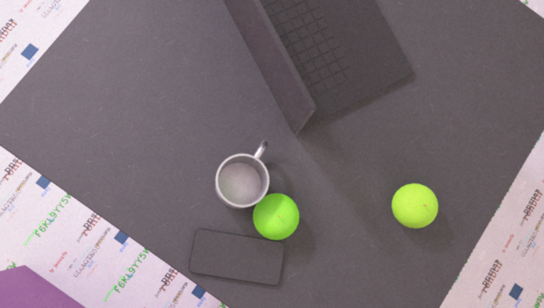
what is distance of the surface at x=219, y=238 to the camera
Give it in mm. ~724 mm
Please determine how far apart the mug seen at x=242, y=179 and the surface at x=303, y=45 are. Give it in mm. ~243 mm
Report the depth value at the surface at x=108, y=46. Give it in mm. ~751 mm
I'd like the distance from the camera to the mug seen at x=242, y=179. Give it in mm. ~745 mm
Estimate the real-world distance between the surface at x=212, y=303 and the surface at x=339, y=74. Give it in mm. ~960 mm
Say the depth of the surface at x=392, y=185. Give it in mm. ~779 mm
